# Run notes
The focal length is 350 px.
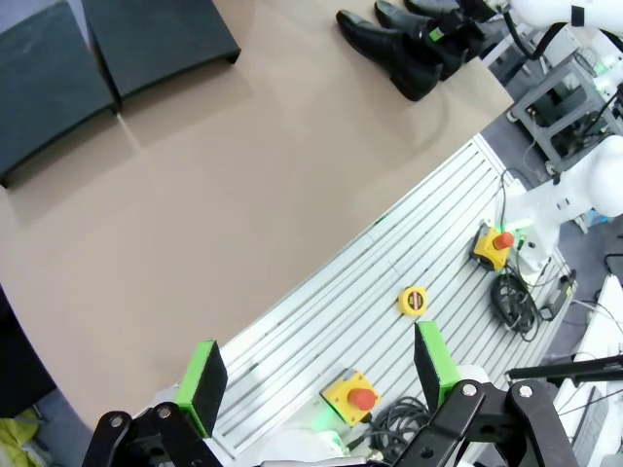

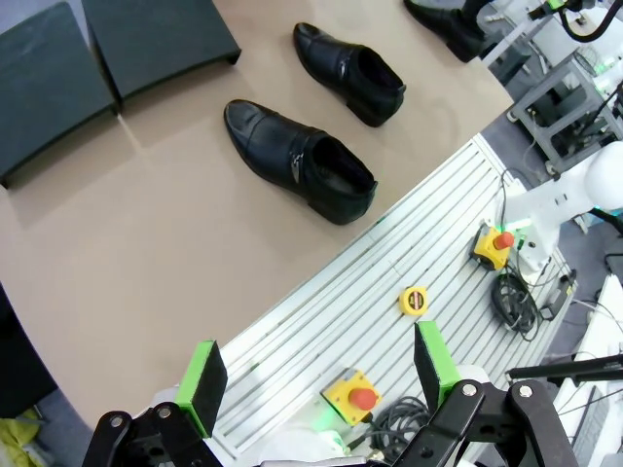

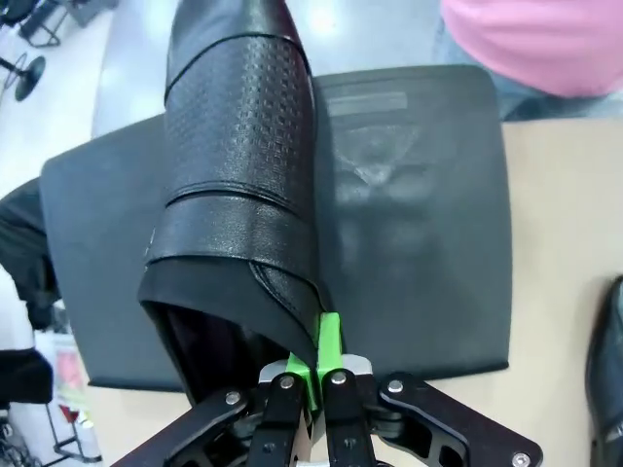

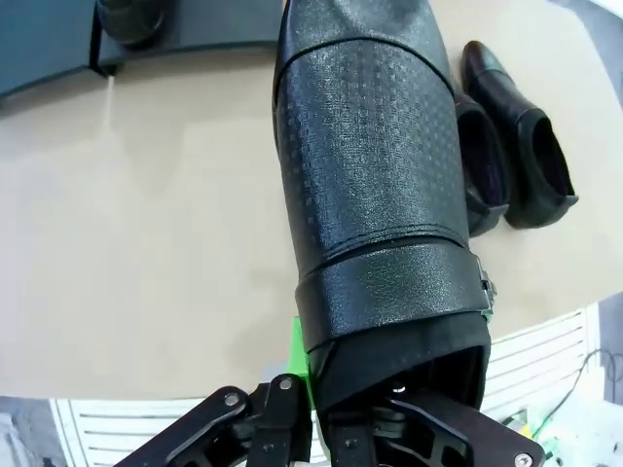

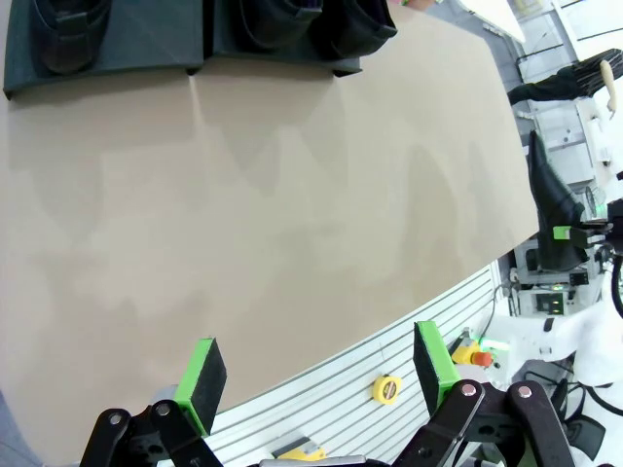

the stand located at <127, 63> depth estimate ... 280 millimetres
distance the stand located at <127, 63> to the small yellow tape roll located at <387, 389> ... 695 millimetres
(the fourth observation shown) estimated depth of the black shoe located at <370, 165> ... 100 millimetres
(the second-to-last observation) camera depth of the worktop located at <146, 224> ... 356 millimetres
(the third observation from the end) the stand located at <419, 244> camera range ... 263 millimetres
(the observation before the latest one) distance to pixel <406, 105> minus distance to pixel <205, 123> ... -273 millimetres
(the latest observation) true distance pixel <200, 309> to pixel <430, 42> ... 710 millimetres
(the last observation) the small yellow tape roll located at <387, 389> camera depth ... 666 millimetres
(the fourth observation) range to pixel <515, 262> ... 408 millimetres
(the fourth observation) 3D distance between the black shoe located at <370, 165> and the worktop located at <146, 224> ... 324 millimetres
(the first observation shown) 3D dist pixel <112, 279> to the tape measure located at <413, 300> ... 560 millimetres
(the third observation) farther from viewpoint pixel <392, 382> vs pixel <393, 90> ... pixel <393, 90>
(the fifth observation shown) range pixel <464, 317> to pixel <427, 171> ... 458 millimetres
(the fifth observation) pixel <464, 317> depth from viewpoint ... 860 millimetres
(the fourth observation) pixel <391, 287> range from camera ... 90 millimetres
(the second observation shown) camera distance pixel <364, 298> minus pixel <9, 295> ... 326 millimetres
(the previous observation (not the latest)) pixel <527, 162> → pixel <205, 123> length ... 367 millimetres
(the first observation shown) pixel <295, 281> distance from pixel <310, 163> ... 199 millimetres
